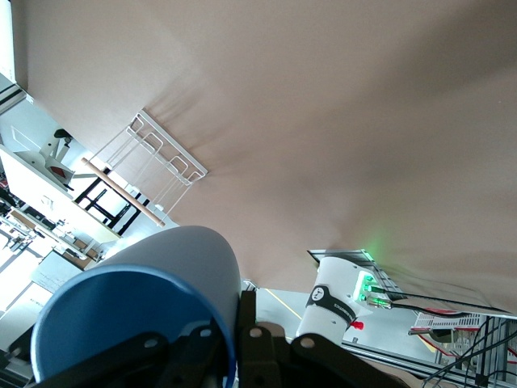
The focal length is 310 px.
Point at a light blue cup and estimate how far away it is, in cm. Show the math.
Position in the image: (174, 280)
Endpoints: (48, 302), (237, 307)
Size in the image = sqrt((237 - 48)**2 + (307 - 302)**2) = 189 px
True size ~ 7.6 cm
Distance = focal length * true size / size in the image = 310 * 7.6 / 189 = 12.5 cm
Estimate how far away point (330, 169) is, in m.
0.62
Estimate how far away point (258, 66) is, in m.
0.51
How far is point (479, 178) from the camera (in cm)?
47.1
